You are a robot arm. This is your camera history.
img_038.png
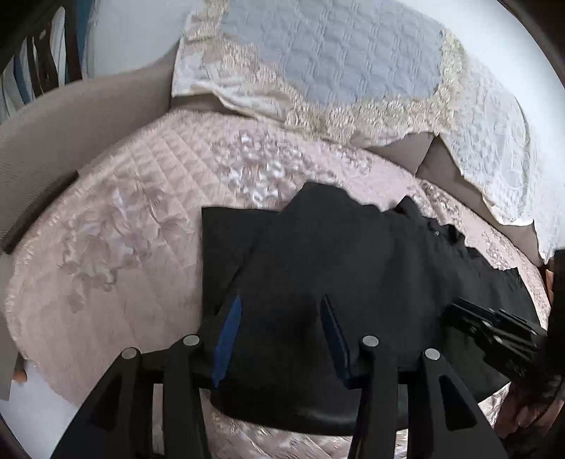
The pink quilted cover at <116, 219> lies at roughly 0.164 m from the camera.
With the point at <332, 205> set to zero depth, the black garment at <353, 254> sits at -0.039 m.
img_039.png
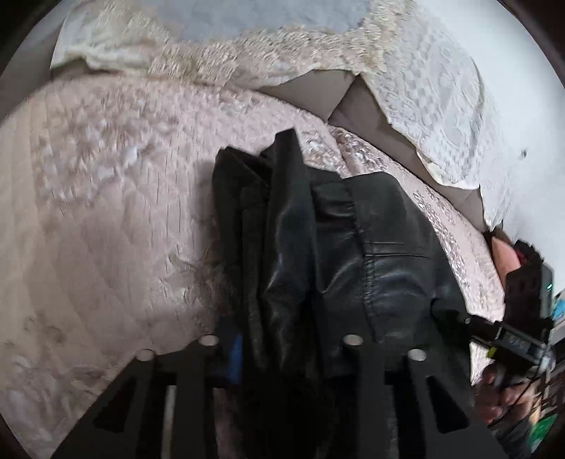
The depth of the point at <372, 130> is 0.457 m.
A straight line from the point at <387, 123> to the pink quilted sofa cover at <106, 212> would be 0.570 m long.
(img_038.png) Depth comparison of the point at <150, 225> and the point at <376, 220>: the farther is the point at <376, 220>.
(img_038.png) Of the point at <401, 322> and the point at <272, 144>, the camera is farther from the point at <272, 144>.
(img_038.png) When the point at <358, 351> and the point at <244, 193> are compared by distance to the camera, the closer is the point at <358, 351>.
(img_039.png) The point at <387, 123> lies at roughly 0.431 m from the camera.
